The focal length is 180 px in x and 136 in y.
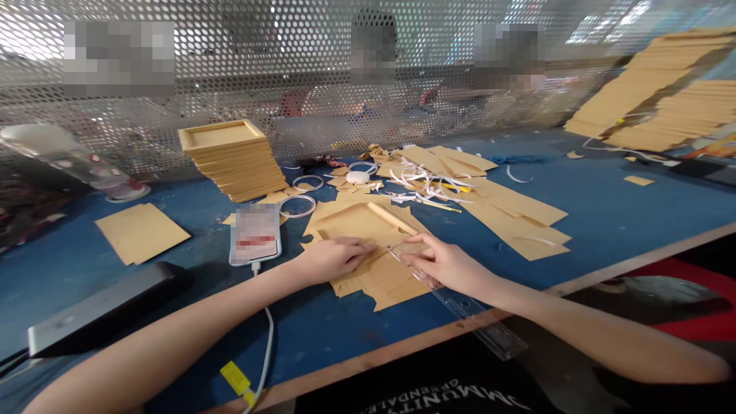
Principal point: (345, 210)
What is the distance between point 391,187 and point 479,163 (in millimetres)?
309

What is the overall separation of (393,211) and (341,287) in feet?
0.749

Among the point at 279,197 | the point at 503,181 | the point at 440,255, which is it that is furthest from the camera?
the point at 503,181

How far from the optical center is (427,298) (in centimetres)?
25.9

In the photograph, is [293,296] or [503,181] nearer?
[293,296]

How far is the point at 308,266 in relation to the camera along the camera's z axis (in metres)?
0.246

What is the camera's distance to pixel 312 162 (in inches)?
22.42

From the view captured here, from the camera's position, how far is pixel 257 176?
400mm

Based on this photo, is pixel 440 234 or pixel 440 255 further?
pixel 440 234

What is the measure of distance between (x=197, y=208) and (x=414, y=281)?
0.515 meters

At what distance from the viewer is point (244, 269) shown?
305mm

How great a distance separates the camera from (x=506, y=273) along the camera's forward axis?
0.949ft

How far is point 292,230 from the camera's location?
0.367 meters

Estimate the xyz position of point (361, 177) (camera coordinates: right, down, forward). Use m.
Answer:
(0.043, -0.117, 0.487)

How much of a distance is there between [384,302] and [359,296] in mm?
36

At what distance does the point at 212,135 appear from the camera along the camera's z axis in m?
0.360

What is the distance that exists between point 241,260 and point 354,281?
19.9 centimetres

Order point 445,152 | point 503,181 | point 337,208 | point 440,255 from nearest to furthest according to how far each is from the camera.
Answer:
point 440,255
point 337,208
point 503,181
point 445,152

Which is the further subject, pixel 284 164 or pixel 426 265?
pixel 284 164

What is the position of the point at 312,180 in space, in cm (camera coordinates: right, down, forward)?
(-8.9, -10.7, 49.6)

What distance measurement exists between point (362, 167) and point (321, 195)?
0.193 m

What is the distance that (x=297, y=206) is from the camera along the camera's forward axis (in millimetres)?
425

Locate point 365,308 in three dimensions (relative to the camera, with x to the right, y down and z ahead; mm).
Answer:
(28, 182, 252)
